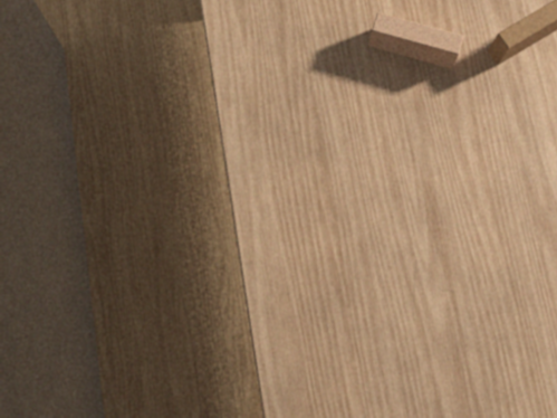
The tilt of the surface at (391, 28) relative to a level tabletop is 2°.
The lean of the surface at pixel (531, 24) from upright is 90°.
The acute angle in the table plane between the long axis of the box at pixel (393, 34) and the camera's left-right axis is 17°.
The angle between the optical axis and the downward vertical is 13°.
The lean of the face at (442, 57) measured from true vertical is 0°.
